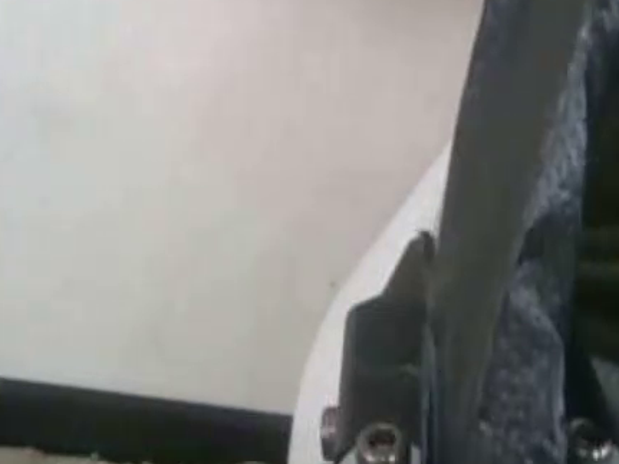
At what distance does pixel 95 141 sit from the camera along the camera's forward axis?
455 mm

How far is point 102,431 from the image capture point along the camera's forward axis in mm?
584

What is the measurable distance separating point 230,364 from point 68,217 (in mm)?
150

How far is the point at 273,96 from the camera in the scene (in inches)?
17.42

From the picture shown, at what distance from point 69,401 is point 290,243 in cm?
20.7

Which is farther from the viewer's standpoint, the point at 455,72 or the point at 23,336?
the point at 23,336

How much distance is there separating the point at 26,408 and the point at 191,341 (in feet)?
0.450

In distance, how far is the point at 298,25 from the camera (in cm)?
41.8

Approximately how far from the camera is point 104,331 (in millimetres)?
539

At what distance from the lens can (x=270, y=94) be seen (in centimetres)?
44.1

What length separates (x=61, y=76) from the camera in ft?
1.413

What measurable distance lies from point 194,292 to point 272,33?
168 millimetres

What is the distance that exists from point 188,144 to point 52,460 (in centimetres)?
25.6

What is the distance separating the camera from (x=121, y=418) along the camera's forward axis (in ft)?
1.898

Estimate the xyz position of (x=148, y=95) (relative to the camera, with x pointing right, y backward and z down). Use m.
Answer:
(-0.096, -0.438, -0.062)

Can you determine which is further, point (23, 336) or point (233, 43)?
point (23, 336)

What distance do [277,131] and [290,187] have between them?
0.035m

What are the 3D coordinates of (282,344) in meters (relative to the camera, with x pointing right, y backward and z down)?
(-0.020, -0.552, 0.065)

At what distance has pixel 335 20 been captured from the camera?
1.370 ft

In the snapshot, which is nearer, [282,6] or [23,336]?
[282,6]

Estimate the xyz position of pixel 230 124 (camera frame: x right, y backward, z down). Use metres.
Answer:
(-0.048, -0.451, -0.051)
